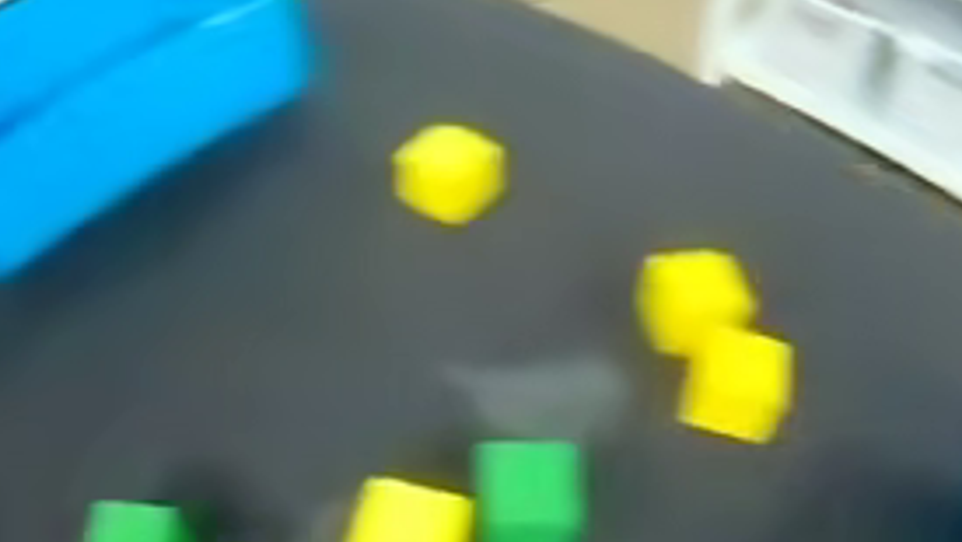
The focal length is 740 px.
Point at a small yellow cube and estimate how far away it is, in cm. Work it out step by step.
Location: (736, 393)
Endpoints: (726, 435), (752, 333)
Span in pixels = sqrt((752 - 726)^2 + (435 - 333)^2) = 105 px
Real span ≈ 4.1 cm
Depth = focal length * real span / span in pixels = 740 * 4.1 / 105 = 28.9 cm
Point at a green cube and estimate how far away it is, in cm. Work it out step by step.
Location: (526, 480)
Endpoints: (477, 498), (582, 498)
Span in pixels = 582 - 477 = 105 px
Real span ≈ 3.4 cm
Depth = focal length * real span / span in pixels = 740 * 3.4 / 105 = 24.0 cm
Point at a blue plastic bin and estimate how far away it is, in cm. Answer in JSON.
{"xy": [169, 19], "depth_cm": 44.5}
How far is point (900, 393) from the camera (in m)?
0.307
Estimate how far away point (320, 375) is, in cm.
29.0
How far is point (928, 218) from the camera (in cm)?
38.5
